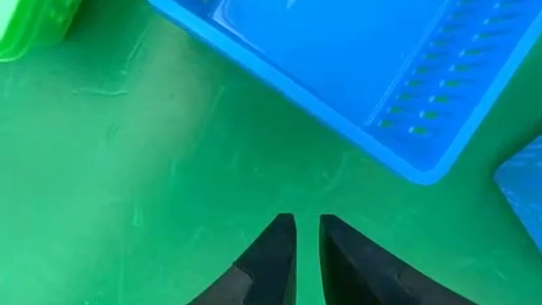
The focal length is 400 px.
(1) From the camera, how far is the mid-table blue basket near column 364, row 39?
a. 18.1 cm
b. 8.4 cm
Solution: a.
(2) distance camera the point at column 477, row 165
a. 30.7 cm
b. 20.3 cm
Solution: b.
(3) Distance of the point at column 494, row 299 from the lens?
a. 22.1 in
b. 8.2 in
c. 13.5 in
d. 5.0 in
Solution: b.
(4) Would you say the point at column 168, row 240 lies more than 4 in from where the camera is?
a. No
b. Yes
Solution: b.
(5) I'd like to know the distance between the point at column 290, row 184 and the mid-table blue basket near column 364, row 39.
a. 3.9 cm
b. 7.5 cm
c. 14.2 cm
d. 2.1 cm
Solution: b.
